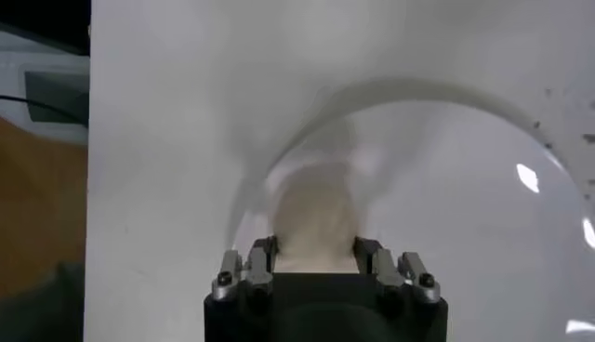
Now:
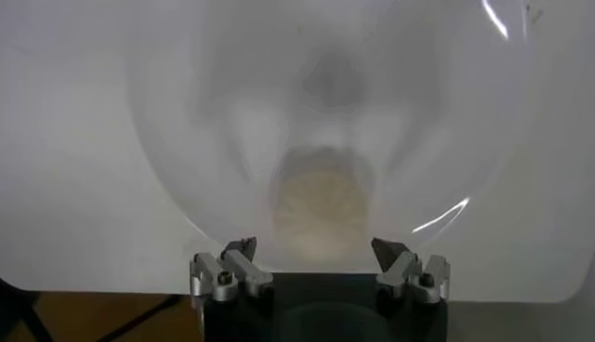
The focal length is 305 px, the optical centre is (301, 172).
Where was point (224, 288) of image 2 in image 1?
on the gripper
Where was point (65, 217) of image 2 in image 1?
out of view
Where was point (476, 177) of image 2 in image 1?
out of view
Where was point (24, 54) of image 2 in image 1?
[136, 271]
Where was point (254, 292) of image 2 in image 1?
on the gripper
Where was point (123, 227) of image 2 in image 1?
out of view
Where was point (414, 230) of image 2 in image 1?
out of view
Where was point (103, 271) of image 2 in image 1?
out of view
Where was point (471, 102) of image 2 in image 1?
[550, 288]
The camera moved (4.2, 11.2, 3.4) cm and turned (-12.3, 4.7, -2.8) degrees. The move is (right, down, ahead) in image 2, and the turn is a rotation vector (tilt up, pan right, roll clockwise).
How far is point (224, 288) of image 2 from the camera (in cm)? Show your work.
In image 1: it moves with the camera, so can't triangulate
Depth ≈ 13.6 cm
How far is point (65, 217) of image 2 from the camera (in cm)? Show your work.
In image 1: out of view, so can't triangulate
Depth ≈ 26.5 cm
